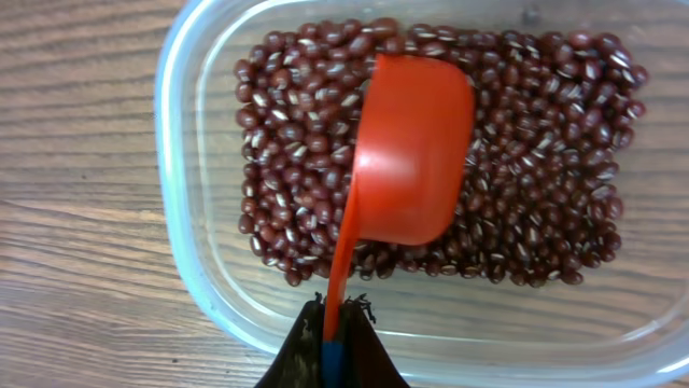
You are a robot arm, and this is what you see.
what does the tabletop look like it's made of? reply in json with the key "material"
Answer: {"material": "wood"}
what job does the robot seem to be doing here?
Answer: scooping beans
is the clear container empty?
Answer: no, it isn't
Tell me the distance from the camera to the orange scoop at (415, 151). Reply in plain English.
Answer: The z-distance from the camera to the orange scoop at (415, 151) is 0.098 m.
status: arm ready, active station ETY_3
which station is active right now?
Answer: ETY_3
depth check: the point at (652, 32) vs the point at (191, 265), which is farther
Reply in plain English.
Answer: Between the point at (652, 32) and the point at (191, 265), the object deeper in the scene is the point at (191, 265).
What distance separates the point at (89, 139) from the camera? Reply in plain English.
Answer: The depth at the point at (89, 139) is 0.182 m.
